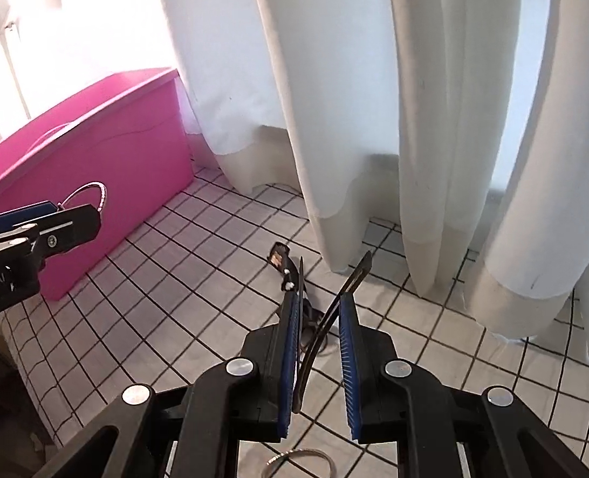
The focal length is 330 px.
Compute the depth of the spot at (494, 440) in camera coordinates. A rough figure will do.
Around 0.05 m
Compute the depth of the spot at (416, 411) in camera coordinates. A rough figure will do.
Around 0.06 m
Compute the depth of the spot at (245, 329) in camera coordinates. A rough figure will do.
Around 0.30 m
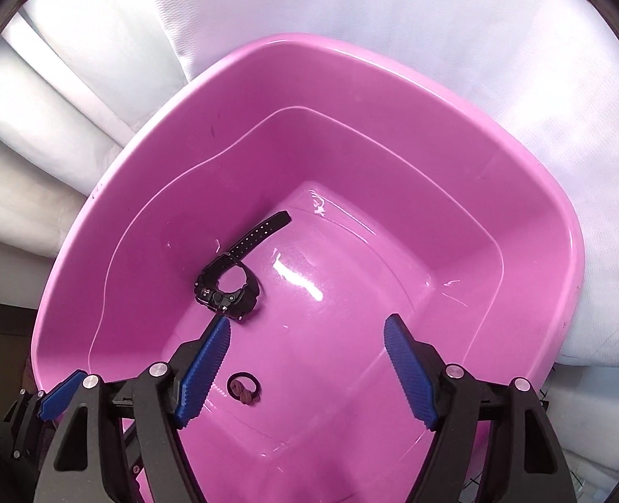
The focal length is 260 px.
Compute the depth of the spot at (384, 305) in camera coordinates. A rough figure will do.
Around 0.26 m
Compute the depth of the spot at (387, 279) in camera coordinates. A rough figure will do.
Around 0.26 m
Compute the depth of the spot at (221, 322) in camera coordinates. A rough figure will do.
Around 0.10 m
